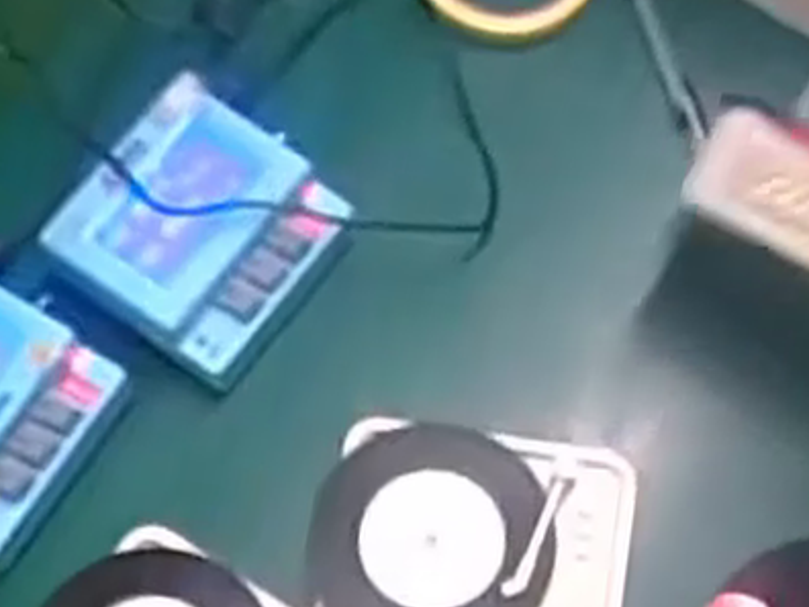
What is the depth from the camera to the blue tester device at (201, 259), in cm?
69.8
